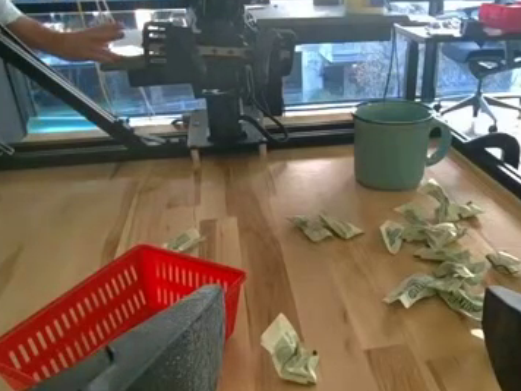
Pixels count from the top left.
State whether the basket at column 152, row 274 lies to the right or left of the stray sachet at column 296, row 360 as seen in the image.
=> left
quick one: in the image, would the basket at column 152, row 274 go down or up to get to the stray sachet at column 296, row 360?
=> down
